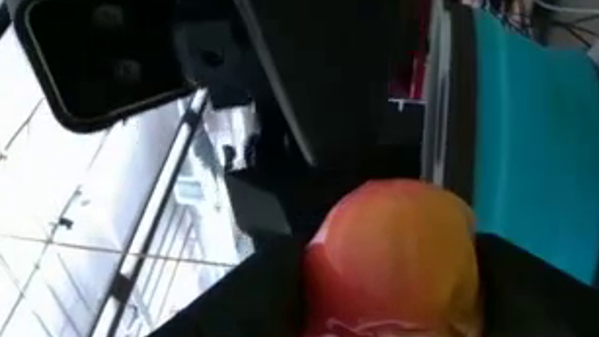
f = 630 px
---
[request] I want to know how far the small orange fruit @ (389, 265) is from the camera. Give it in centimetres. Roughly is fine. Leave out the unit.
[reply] 8
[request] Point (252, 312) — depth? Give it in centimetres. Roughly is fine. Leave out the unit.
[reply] 8
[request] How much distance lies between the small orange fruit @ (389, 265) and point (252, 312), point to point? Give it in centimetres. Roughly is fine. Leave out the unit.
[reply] 2
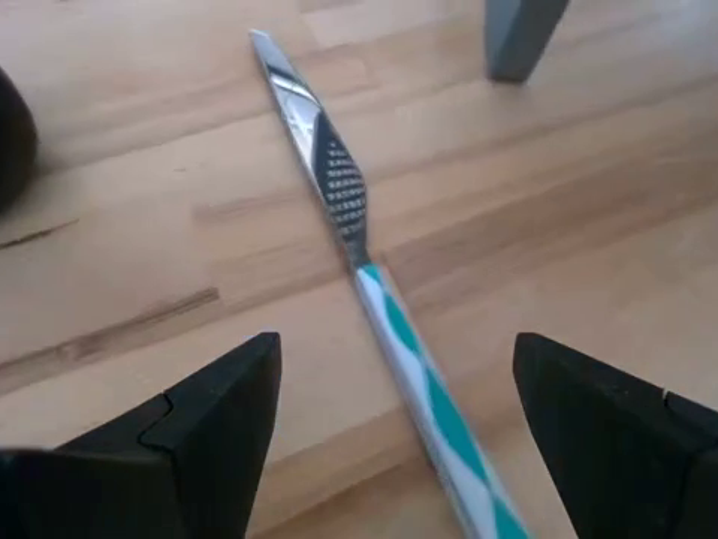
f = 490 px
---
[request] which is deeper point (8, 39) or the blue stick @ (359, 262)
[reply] point (8, 39)
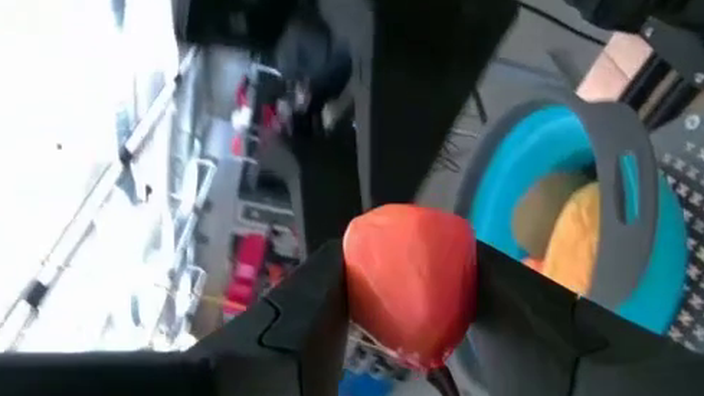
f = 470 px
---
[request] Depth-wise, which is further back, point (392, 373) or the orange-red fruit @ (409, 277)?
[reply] point (392, 373)
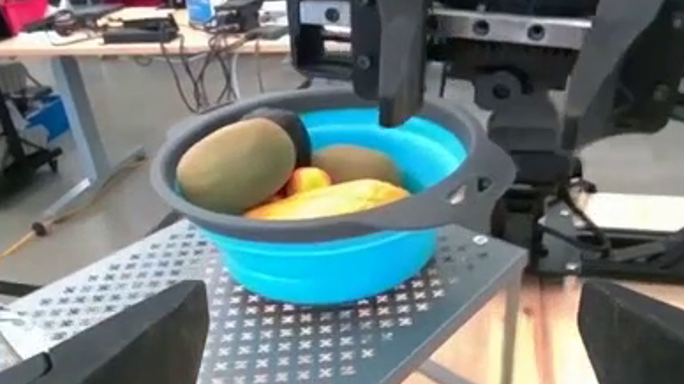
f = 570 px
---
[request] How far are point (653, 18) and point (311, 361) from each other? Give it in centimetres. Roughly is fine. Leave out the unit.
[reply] 22
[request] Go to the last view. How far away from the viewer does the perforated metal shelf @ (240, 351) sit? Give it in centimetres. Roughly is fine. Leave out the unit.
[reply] 31
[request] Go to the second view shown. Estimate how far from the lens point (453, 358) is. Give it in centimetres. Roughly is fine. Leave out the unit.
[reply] 14
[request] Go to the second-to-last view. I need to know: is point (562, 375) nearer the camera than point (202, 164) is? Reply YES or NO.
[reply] YES
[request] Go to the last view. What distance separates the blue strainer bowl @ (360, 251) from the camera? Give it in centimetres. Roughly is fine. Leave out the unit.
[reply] 29
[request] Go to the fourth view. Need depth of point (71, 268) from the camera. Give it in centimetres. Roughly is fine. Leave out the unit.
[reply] 220
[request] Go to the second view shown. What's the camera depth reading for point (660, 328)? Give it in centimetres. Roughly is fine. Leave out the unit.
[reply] 15
